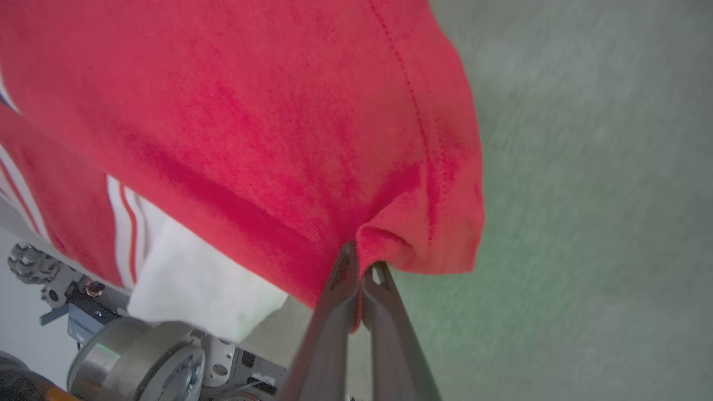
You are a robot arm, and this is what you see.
> Work out how far the spot at (x=530, y=223) is from the spot at (x=614, y=280). Measure in mm.
40 mm.
> Estimate how far from the lens the spot at (x=574, y=83) is. Measure in mm.
87 mm.
> The spot at (x=561, y=388) — depth? Measure in mm.
125 mm.
> What is the distance between the camera and the spot at (x=530, y=223)? Measure in mm.
104 mm.
> For the log: distance between the spot at (x=599, y=274) and the spot at (x=574, y=83)? Measure in mm.
72 mm.
